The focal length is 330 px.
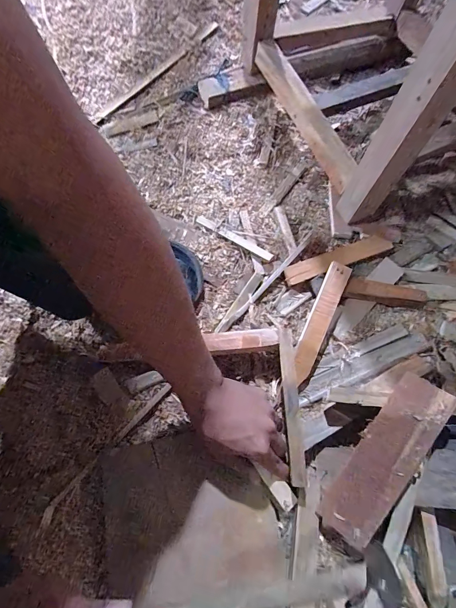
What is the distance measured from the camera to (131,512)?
394 mm

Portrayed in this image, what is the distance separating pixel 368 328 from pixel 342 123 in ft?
1.27

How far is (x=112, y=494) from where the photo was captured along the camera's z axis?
0.40 meters

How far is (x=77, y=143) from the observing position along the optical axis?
0.688ft

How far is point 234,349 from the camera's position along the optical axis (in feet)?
1.46

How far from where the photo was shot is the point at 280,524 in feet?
1.29

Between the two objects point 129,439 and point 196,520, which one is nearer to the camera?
point 196,520

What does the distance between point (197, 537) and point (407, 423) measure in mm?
273

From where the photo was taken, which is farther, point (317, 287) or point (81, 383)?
point (317, 287)

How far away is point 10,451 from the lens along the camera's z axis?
1.367 feet

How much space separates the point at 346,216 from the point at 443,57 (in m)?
0.24

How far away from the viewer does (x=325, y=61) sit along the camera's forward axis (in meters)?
0.68

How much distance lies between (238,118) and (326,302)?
38.9 cm

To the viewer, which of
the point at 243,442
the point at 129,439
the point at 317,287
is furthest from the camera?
the point at 317,287

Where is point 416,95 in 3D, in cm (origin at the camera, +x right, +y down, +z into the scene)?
(19.4, -21.4, 35.1)

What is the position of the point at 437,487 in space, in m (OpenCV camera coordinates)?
(0.232, 0.204, 0.358)

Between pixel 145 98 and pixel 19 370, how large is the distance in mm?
528

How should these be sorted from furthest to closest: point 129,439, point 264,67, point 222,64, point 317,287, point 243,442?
point 222,64, point 264,67, point 317,287, point 129,439, point 243,442

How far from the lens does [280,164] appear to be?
23.48 inches

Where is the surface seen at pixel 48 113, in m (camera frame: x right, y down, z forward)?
(-0.104, -0.110, 0.198)

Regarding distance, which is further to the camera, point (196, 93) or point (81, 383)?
point (196, 93)

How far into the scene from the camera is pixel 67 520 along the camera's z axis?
390mm

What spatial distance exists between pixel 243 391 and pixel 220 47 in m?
0.67
